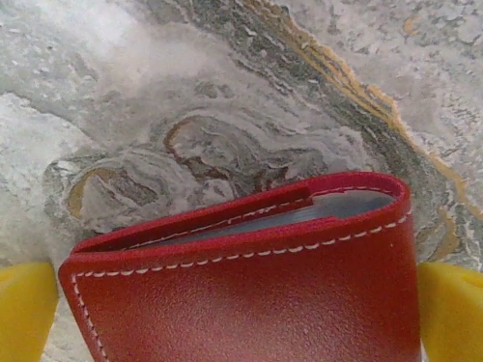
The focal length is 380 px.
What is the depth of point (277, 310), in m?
0.076
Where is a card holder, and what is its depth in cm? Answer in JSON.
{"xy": [291, 278], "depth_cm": 7.3}
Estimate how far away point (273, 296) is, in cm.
7.5
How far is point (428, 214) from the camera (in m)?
0.094
